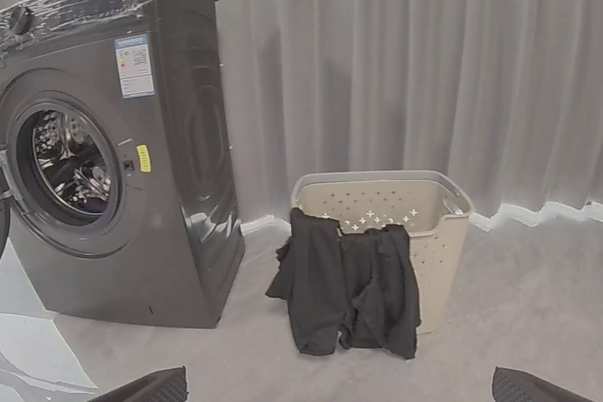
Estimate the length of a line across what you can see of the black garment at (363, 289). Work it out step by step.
Physical size ≈ 29.3 cm
Endpoints: (275, 278), (418, 297)
Apparent size = √((418 - 275)² + (297 - 278)²) = 144 px
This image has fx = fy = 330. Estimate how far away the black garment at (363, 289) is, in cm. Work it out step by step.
Distance = focal length × physical size / apparent size = 330 × 29.3 / 144 = 67.1 cm
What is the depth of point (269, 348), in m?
0.769
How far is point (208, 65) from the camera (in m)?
0.769
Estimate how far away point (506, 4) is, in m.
0.945
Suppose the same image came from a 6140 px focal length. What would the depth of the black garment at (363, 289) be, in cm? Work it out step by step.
Distance = focal length × physical size / apparent size = 6140 × 29.3 / 144 = 1249.3 cm
